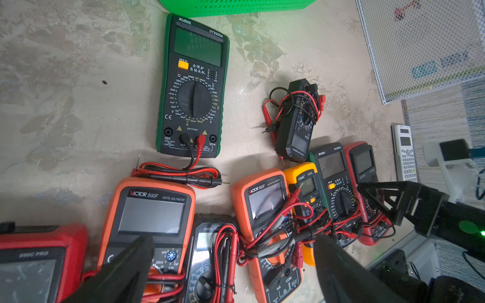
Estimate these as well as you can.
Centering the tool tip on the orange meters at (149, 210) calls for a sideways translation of 3.3 in to the left.
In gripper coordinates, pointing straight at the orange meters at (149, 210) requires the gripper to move down.
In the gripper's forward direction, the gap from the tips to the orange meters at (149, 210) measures 2.4 in.
